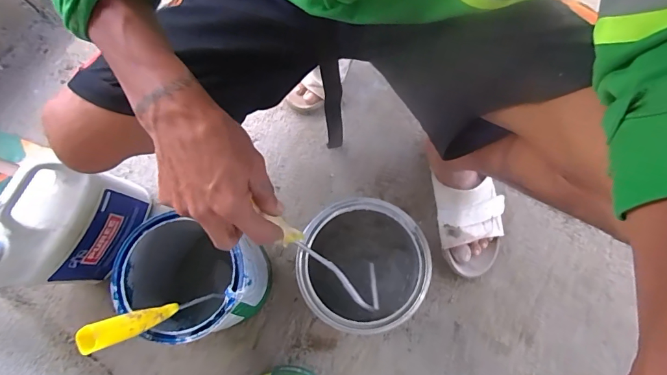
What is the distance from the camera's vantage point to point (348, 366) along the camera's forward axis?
64.5 centimetres

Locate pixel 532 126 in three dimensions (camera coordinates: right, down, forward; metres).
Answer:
(0.173, -0.053, 0.338)

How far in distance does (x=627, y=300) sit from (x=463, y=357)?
0.288 meters

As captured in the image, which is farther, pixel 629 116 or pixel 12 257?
pixel 12 257

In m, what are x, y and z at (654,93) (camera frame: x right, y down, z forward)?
(0.161, -0.047, 0.193)

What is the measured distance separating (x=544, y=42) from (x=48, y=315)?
834 mm

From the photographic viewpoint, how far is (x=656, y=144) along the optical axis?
0.185 metres

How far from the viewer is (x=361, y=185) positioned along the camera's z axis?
0.716 meters

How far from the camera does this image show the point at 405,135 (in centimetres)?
73.0

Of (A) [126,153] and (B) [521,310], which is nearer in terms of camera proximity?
(A) [126,153]

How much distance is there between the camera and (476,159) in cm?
52.1

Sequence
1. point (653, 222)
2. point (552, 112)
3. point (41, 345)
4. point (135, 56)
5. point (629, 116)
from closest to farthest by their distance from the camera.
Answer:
point (653, 222), point (629, 116), point (135, 56), point (552, 112), point (41, 345)

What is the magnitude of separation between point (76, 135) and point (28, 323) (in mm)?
398

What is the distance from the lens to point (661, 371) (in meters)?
0.134

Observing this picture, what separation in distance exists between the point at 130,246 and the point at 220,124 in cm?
30.1

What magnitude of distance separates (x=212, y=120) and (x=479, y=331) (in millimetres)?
576

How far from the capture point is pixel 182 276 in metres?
0.635

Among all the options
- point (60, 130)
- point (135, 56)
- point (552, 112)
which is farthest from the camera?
point (60, 130)

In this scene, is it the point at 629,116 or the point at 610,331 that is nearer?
the point at 629,116

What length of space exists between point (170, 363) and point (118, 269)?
0.246 metres

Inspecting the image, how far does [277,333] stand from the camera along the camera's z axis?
0.659 meters

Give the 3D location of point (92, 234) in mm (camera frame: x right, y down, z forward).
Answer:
(-355, 69, 571)

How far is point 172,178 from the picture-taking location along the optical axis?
29.5cm
